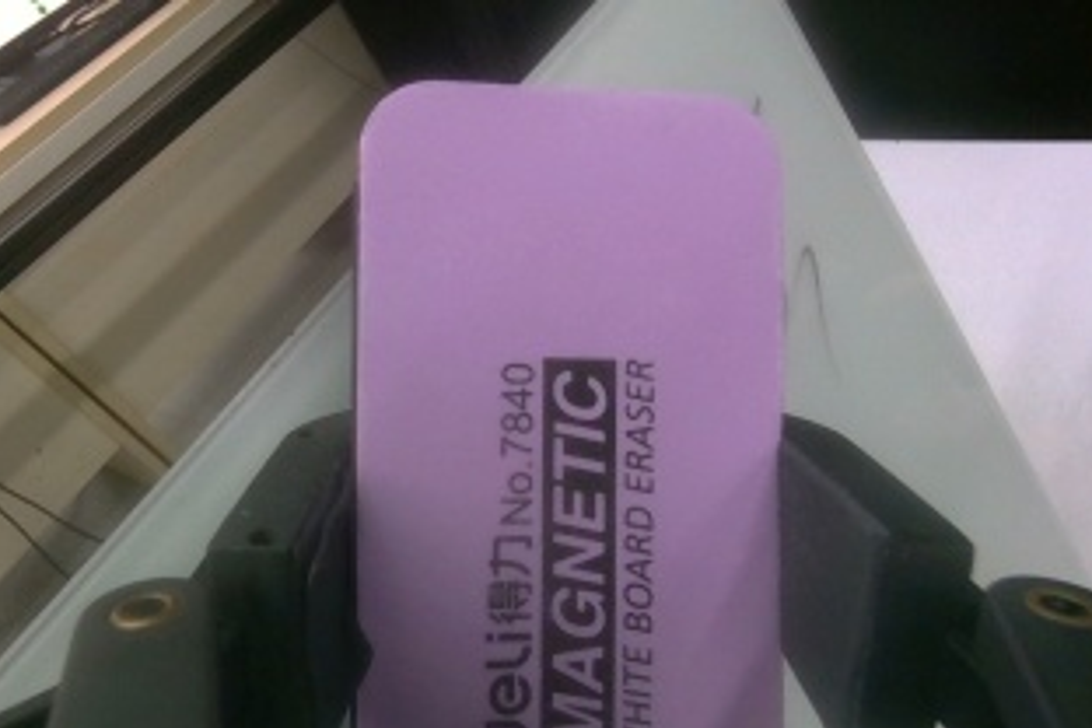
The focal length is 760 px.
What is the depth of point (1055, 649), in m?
0.06
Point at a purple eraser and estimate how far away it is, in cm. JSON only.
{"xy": [568, 397], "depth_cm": 8.8}
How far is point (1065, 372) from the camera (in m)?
0.36
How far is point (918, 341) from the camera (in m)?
0.19
